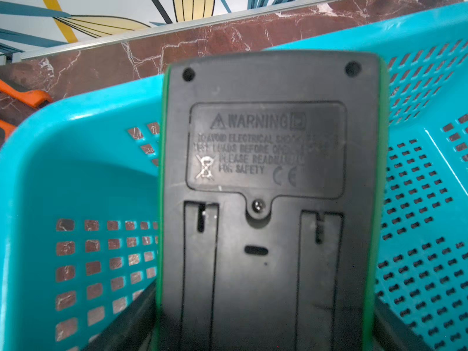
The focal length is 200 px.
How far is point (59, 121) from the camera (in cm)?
9.3
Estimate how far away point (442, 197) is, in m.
0.19
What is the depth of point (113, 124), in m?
0.10
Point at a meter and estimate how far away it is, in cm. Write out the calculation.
Position in the image: (266, 182)
Edges: (160, 198), (381, 203)
Size in the image = sqrt((381 - 160)^2 + (203 - 198)^2) = 221 px
Real size ≈ 7.8 cm
Distance from the camera = focal length * real size / size in the image = 200 * 7.8 / 221 = 7.1 cm
